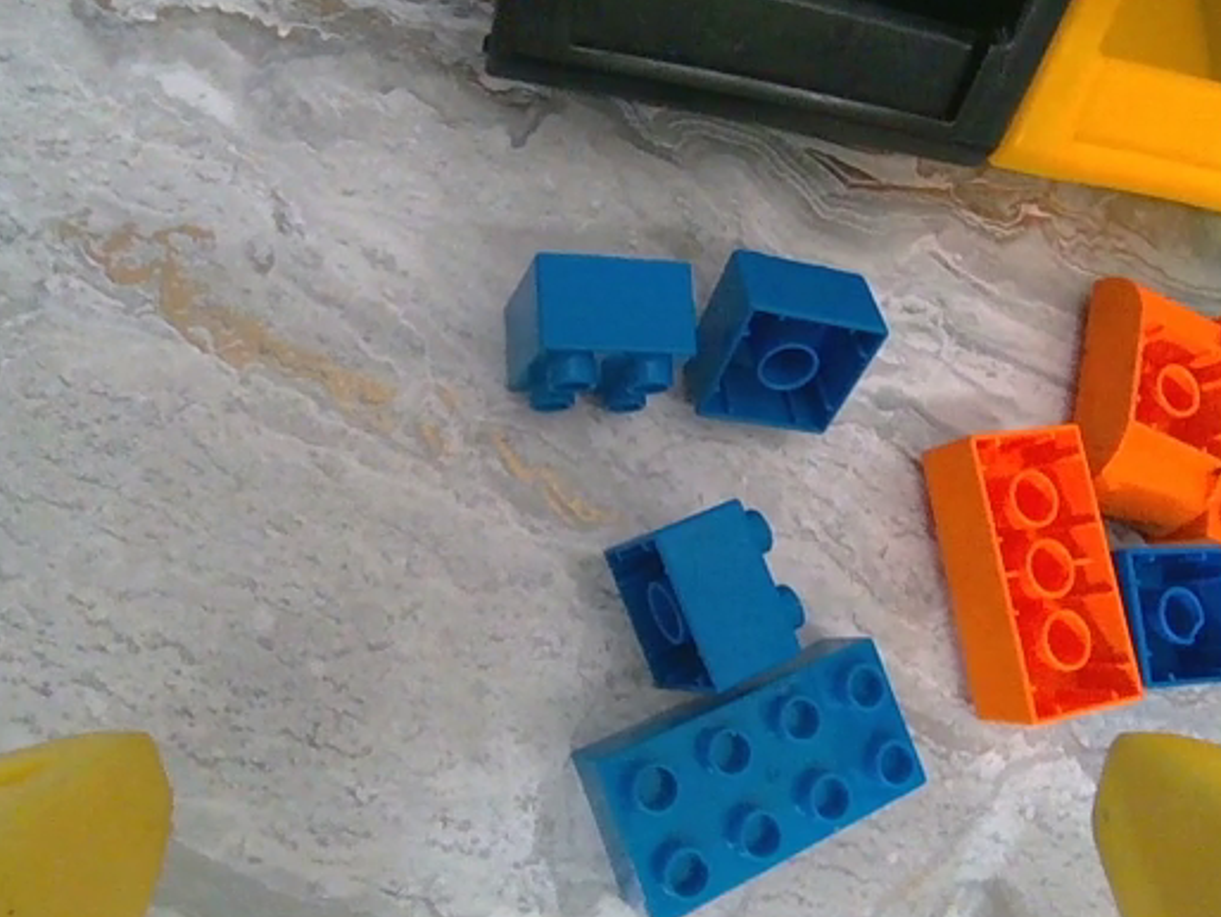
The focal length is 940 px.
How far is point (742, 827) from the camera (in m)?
0.17
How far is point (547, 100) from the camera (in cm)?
21.9
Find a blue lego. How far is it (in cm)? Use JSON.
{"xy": [602, 326], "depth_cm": 17.7}
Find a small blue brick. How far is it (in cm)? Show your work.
Position in the image: (1179, 587)
Edge pixels: (1169, 547), (1193, 683)
Size in the image = sqrt((1193 - 1169)**2 + (683 - 547)**2) = 138 px
Real size ~ 3.2 cm
Depth = focal length * real size / size in the image = 940 * 3.2 / 138 = 21.8 cm
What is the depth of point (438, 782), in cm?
18.0
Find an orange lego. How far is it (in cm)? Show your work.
Position in the image: (1041, 623)
Edge pixels: (995, 433), (1062, 715)
Size in the image = sqrt((1062 - 995)**2 + (715 - 433)**2) = 290 px
Real size ~ 6.3 cm
Depth = focal length * real size / size in the image = 940 * 6.3 / 290 = 20.4 cm
